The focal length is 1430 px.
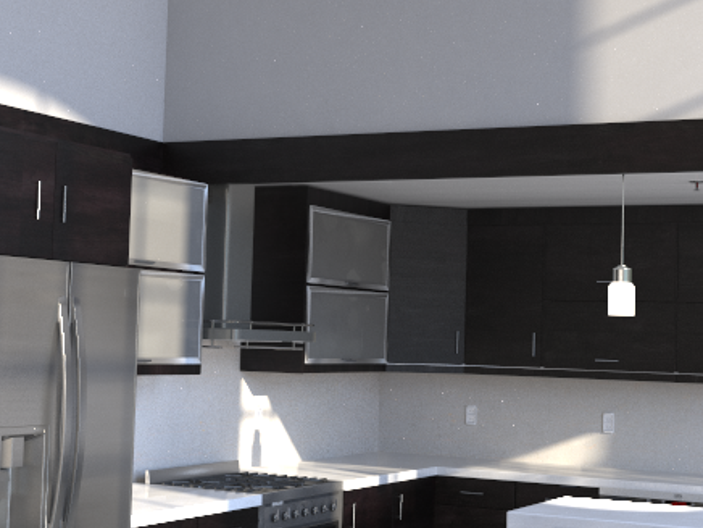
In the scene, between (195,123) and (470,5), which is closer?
(470,5)

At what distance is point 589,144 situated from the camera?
5492 mm

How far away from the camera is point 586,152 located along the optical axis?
18.0 ft

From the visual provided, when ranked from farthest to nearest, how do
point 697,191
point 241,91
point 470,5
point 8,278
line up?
point 697,191
point 241,91
point 470,5
point 8,278

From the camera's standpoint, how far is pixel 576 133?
5.52 metres

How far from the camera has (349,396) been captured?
8.10m

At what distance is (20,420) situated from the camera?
4.56 m

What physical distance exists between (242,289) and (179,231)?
648 millimetres

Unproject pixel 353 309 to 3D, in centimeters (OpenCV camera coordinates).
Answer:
(1, 23, 737)

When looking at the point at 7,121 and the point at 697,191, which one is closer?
the point at 7,121

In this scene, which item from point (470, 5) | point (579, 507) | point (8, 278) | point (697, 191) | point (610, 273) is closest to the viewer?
point (8, 278)

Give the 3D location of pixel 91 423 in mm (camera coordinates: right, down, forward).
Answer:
(-888, 544, 4878)

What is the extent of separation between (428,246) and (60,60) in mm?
2678

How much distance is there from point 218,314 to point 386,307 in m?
1.53

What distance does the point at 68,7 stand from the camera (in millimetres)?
5841

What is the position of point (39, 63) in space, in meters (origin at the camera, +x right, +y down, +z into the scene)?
(-1.24, -0.80, 5.68)

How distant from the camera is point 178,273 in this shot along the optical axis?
19.5 feet

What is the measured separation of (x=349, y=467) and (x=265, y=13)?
7.93ft

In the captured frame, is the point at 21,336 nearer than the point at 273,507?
Yes

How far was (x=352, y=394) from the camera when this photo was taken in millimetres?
8138

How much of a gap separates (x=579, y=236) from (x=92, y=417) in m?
3.49

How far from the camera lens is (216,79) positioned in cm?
633

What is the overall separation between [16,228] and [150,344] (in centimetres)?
124
